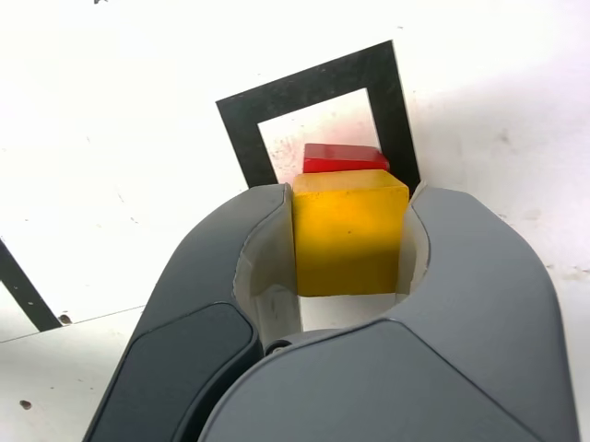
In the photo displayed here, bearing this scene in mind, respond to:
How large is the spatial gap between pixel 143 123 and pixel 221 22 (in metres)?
0.070

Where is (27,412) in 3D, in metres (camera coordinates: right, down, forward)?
(-0.221, 0.160, 0.298)

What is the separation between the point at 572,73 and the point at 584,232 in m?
0.095

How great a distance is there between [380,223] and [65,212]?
203 mm

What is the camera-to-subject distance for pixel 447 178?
0.207 m

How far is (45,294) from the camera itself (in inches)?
9.87

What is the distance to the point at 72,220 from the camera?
228mm

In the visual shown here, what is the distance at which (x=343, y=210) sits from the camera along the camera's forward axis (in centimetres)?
11.9

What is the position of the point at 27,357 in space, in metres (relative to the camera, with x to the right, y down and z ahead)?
(-0.204, 0.105, 0.274)

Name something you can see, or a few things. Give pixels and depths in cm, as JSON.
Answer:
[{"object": "yellow cube", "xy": [348, 230], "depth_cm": 12.0}]

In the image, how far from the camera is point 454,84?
0.618 ft

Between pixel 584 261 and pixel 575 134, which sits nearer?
pixel 575 134

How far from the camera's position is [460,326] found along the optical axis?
6.3 centimetres

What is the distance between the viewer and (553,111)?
191 mm

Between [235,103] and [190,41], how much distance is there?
0.038 meters

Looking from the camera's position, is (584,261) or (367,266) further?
(584,261)

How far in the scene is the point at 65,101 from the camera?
0.200 metres
